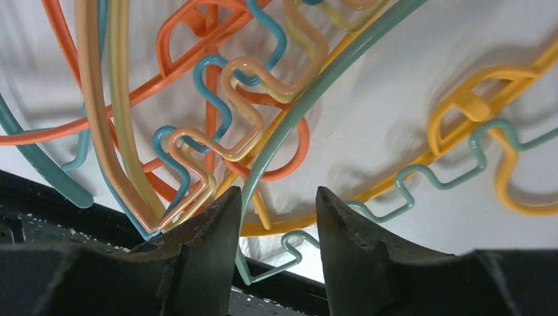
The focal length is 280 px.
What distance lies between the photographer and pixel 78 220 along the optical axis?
263 millimetres

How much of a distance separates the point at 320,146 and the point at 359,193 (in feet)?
0.150

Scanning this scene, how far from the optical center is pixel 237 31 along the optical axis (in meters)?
0.168

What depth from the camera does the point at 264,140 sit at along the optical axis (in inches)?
7.04

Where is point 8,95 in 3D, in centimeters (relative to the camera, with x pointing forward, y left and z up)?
(21.0, 20.4, 4.7)

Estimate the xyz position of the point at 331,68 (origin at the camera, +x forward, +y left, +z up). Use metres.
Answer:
(0.142, -0.025, 0.045)

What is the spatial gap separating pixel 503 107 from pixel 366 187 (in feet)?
0.305

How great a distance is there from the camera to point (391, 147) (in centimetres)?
18.5

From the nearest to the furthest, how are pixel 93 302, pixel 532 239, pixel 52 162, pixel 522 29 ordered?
pixel 93 302 < pixel 522 29 < pixel 532 239 < pixel 52 162

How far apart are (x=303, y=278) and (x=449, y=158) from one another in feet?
0.523

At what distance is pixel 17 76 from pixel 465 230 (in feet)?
1.122

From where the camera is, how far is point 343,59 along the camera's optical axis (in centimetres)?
14.0

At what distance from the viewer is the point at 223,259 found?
0.331ft

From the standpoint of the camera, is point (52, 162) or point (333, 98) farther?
point (52, 162)

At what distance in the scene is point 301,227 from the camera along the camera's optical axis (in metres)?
0.216

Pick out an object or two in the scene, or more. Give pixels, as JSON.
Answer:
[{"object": "sage-green hanger", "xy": [309, 95]}]

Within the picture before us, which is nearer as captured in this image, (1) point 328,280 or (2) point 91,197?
(1) point 328,280

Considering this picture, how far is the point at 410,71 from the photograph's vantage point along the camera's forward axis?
0.164m
